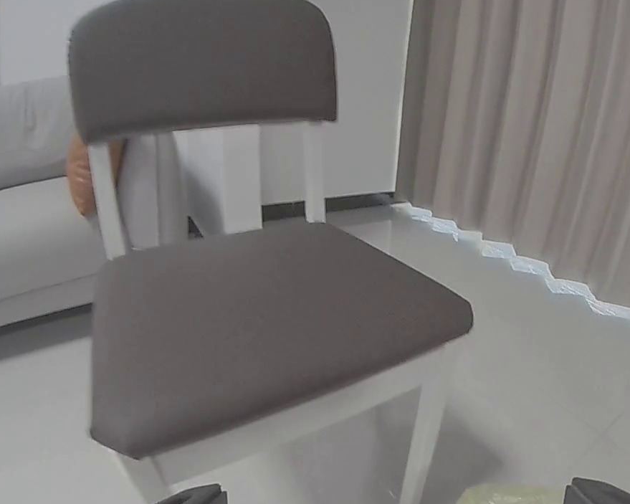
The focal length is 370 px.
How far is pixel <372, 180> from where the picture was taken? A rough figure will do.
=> Looks like 225 cm.
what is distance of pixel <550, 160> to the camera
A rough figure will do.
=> About 136 cm.
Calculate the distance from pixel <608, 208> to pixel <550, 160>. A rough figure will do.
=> Approximately 32 cm.
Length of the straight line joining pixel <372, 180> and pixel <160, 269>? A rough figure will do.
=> Just about 192 cm.
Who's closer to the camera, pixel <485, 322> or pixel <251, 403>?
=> That would be pixel <251, 403>.
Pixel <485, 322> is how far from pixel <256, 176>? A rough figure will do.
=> About 88 cm.
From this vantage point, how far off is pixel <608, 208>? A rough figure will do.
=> 119 cm, roughly.
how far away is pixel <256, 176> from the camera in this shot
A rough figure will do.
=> 118 cm, roughly.
